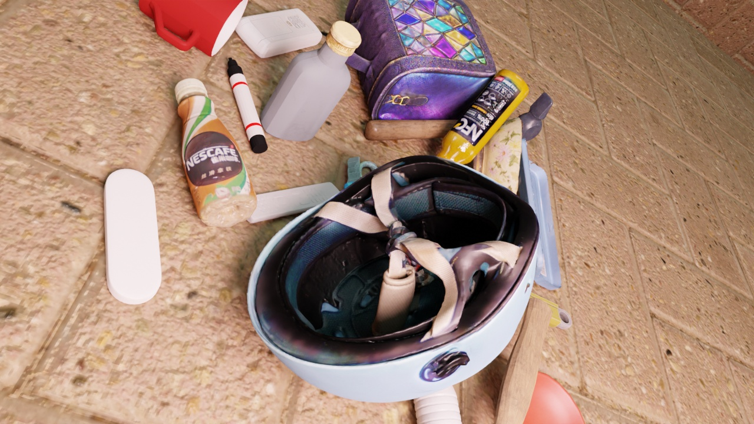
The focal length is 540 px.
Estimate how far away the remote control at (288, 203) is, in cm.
61.0
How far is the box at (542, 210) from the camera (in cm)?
79.8
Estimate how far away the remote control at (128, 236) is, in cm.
48.9
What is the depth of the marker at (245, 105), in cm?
65.4
